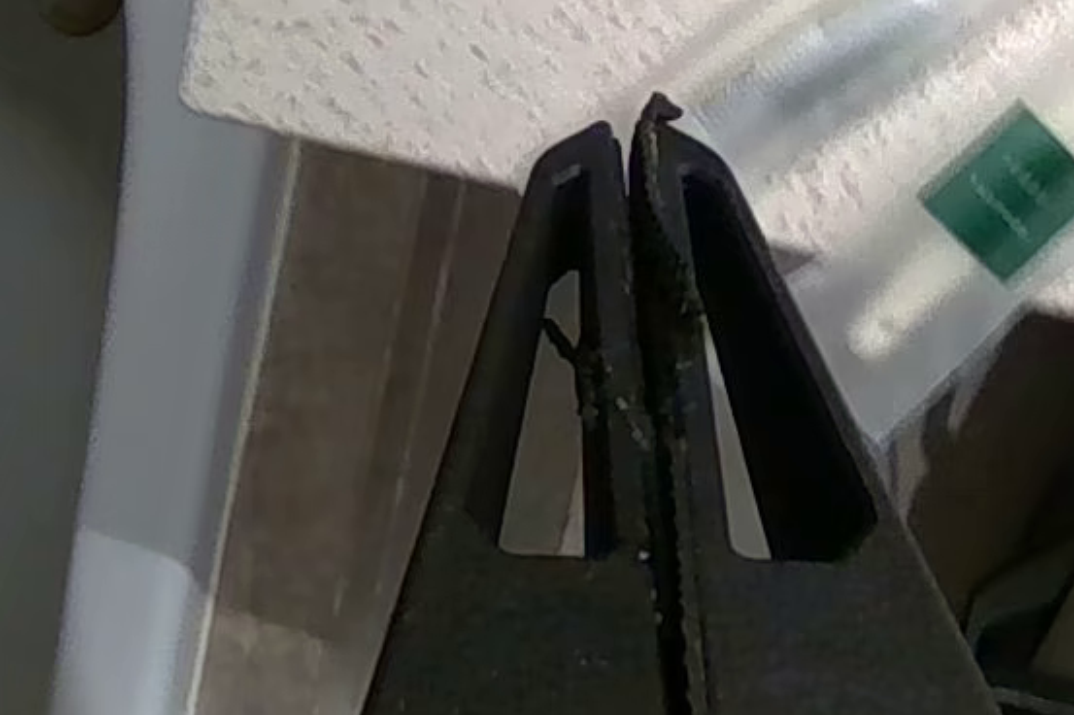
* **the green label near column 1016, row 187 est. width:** 2.8 centimetres
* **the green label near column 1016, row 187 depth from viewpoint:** 25.6 centimetres
